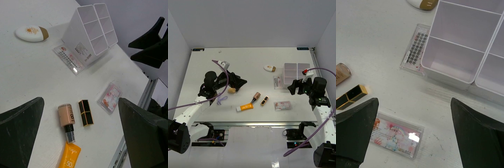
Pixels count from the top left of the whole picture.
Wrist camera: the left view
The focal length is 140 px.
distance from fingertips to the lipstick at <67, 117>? 20.7 centimeters
